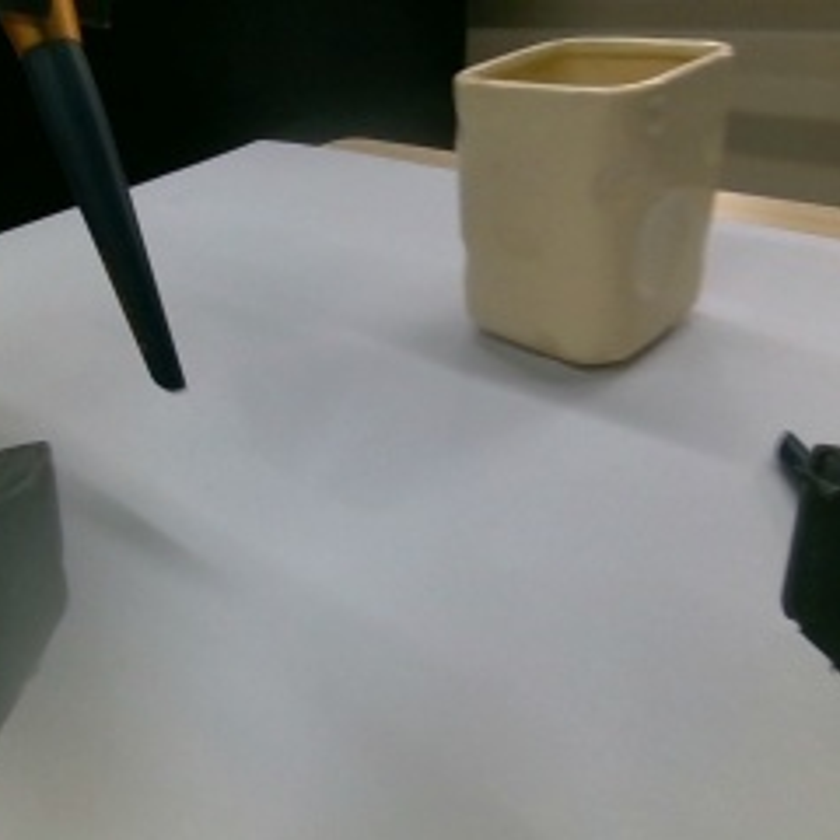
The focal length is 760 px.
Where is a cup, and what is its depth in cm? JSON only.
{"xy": [586, 113], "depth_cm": 24.7}
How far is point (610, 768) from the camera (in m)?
0.170
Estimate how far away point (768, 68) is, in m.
1.294
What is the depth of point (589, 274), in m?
0.277
